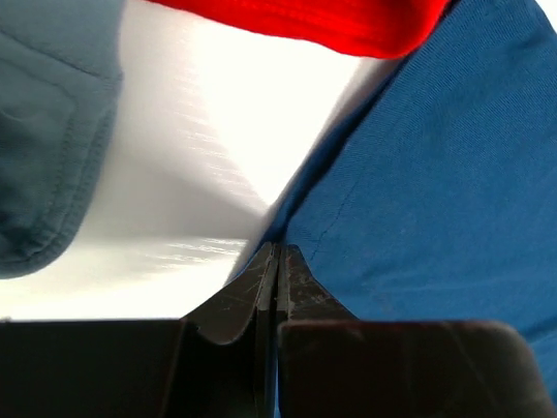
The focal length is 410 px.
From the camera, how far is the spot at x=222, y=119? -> 0.123m, roughly.
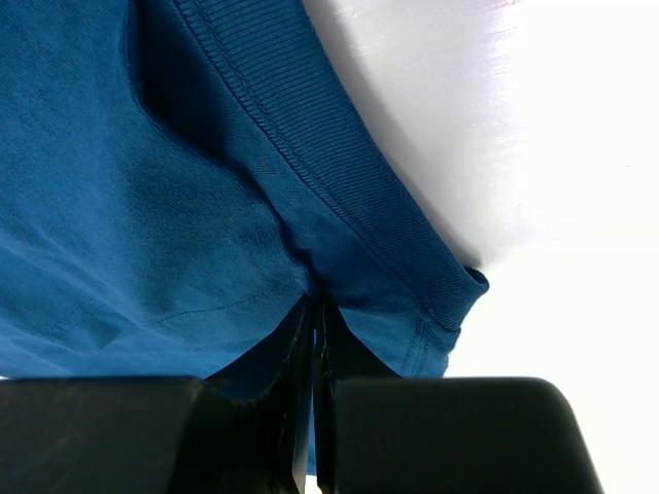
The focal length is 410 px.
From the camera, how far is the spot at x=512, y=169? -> 0.092m, roughly.
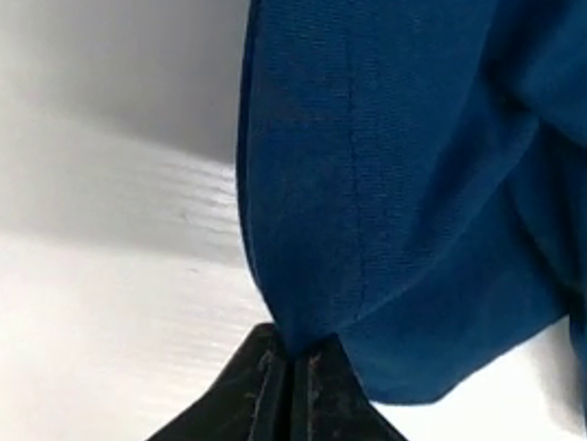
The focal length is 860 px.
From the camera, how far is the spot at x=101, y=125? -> 0.204m, roughly.
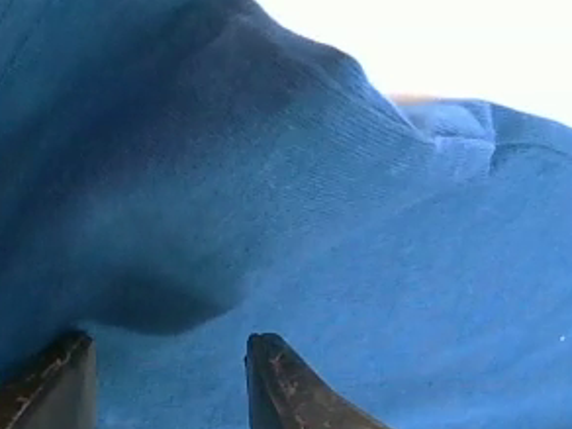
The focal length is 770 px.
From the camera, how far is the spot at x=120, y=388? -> 0.162m, roughly.
